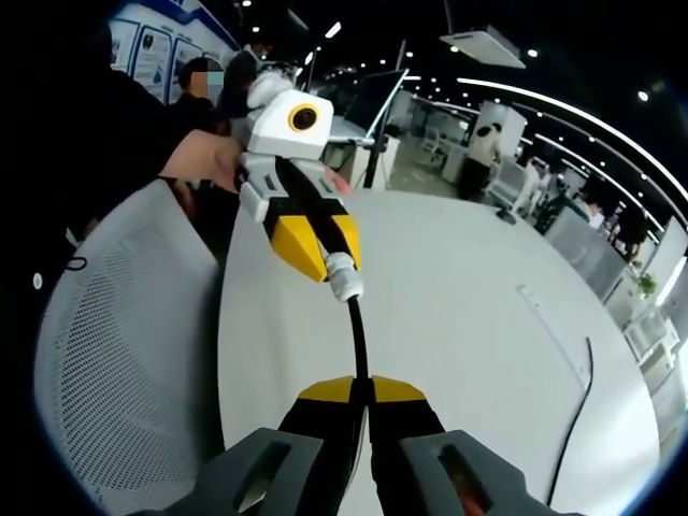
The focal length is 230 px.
Can the hand, opened 2 inches, get around the gland @ (344, 278)? (yes/no)
=> Yes.
